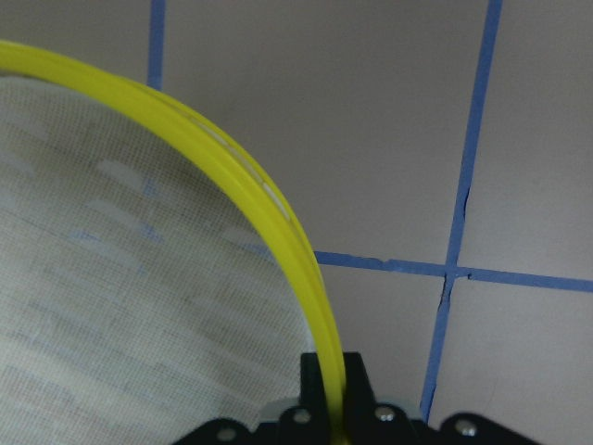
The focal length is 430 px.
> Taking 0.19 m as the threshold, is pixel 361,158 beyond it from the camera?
yes
